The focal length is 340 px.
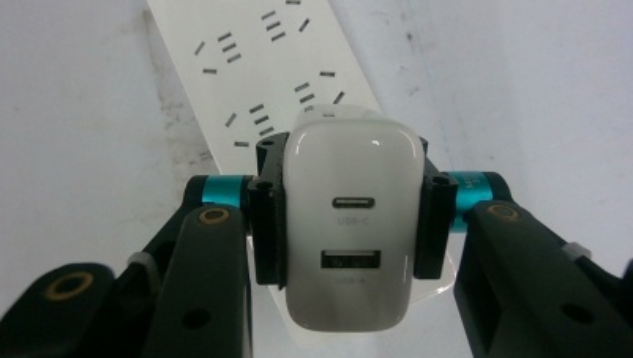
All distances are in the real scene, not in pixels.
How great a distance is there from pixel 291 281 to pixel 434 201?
0.044m

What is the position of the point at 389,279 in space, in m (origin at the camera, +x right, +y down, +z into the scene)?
(0.020, 0.027, 0.093)

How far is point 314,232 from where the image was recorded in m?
0.090

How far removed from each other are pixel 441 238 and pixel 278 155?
0.051m

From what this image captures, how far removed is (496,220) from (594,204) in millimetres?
157

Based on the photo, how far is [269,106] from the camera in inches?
6.79

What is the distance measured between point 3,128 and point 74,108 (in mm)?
50

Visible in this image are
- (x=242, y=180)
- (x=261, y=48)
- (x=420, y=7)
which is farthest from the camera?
(x=420, y=7)

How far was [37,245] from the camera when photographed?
20.9 centimetres

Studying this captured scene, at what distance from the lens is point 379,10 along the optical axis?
201mm

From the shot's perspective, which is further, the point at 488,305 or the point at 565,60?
the point at 565,60

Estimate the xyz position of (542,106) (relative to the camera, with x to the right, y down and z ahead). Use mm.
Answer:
(125, -40, 191)

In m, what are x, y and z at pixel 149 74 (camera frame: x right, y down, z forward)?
(-0.103, -0.064, 0.209)

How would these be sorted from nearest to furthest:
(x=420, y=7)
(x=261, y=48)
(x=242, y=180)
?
(x=242, y=180)
(x=261, y=48)
(x=420, y=7)

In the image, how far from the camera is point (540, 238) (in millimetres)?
69

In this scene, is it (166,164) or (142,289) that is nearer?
(142,289)

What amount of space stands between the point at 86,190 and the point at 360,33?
192 millimetres

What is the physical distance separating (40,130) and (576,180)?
320mm

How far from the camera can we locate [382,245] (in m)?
0.091

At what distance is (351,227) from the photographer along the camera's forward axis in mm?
90

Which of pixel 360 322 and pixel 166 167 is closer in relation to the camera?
pixel 360 322

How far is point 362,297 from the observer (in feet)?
0.309

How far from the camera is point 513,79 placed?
0.193 m
